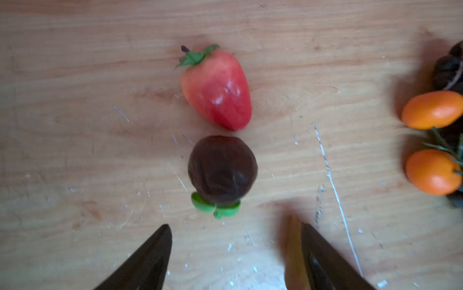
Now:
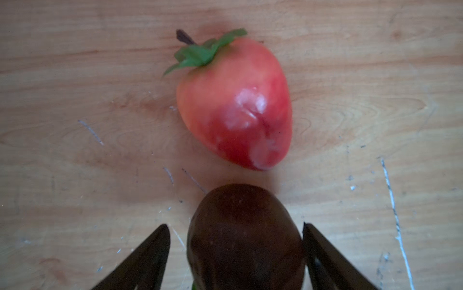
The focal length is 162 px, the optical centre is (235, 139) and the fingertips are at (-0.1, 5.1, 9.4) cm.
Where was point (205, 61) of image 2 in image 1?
[197, 61]
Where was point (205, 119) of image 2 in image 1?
[198, 94]
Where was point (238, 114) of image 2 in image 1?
[217, 90]
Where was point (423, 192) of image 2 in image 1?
[342, 145]
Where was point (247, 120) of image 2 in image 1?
[222, 94]
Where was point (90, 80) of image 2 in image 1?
[120, 79]
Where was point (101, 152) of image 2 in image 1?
[127, 126]
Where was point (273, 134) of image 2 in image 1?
[238, 102]
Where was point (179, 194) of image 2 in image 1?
[181, 152]
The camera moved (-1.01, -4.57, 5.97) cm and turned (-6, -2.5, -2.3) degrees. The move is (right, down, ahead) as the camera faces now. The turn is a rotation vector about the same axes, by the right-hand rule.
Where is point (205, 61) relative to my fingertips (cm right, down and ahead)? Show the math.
In image 1: (197, 61)
Lens distortion: small, but non-square pixels can throw off triangulation
Depth by eye ≈ 7.5 cm
Right of the camera ≈ -1.4 cm
Down from the camera ≈ -3.4 cm
Offset = (right, down, depth) - fingertips = (-1.4, -3.4, 7.5) - (-0.1, 5.1, 9.4) = (-1.3, -8.5, -1.9) cm
Would the fingertips close on that exact spot? no
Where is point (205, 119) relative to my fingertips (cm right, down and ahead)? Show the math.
In image 1: (198, 94)
Lens distortion: small, but non-square pixels can throw off triangulation
Depth by eye ≈ 7.7 cm
Right of the camera = (x - centre x) * depth / focal length = (205 - 235) * 7.7 / 162 = -1.4 cm
Down from the camera = (y - centre y) * depth / focal length = (119 - 139) * 7.7 / 162 = -1.0 cm
Offset = (right, down, depth) - fingertips = (-1.4, -1.0, 7.7) - (-0.1, 5.1, 9.4) = (-1.3, -6.1, -1.7) cm
Would the fingertips close on that exact spot? no
